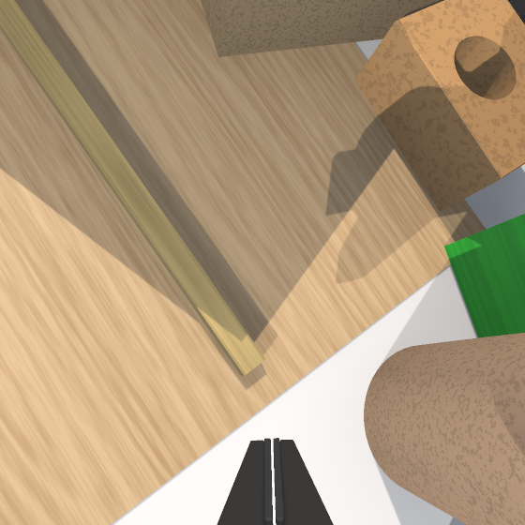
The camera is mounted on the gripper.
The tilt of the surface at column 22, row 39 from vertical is 90°.
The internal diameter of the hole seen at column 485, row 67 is 30 millimetres.
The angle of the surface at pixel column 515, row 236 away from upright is 0°.
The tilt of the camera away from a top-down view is 19°.
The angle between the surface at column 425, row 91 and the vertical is 0°.
